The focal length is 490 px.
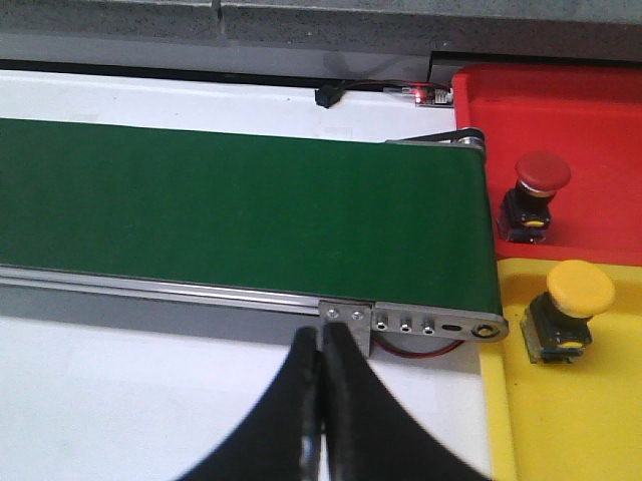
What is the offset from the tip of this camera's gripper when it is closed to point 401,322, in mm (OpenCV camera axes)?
(46, 24, 179)

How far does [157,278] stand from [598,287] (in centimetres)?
26.6

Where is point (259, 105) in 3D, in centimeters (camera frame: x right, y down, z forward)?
(-7.1, -13.5, 53.6)

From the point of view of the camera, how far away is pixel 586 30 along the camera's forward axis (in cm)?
44.9

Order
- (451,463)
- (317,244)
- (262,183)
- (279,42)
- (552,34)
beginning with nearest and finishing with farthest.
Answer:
1. (451,463)
2. (317,244)
3. (262,183)
4. (552,34)
5. (279,42)

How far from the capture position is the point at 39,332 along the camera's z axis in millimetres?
364

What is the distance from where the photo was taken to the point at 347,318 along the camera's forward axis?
0.304 metres

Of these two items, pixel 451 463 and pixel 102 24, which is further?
pixel 102 24

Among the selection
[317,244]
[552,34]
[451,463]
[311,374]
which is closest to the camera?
[451,463]

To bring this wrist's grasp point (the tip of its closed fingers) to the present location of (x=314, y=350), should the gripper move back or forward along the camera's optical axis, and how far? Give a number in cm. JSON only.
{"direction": "back", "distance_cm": 1.8}

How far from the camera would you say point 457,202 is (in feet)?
1.125

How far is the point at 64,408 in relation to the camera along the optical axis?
1.084 feet

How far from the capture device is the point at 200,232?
1.100ft

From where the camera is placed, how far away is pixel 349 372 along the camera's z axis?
0.294 ft

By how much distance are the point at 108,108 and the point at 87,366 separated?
302 mm

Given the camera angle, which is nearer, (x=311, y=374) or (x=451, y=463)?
(x=451, y=463)

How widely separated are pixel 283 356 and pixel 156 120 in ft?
1.004

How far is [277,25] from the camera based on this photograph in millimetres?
496

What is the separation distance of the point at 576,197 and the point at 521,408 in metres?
0.208

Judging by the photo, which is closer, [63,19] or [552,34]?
[552,34]

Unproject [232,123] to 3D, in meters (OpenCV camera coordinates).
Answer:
(-0.097, -0.112, 0.518)

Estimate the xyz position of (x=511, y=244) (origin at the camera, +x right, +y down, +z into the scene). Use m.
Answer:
(0.140, 0.011, 0.369)

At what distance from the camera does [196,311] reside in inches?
14.72

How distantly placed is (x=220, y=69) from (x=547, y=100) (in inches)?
14.04

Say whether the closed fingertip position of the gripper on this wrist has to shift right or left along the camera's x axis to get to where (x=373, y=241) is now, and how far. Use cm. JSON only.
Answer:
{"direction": "right", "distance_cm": 3.2}

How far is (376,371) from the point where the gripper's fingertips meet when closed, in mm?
234

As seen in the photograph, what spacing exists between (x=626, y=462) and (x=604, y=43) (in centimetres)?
35.9
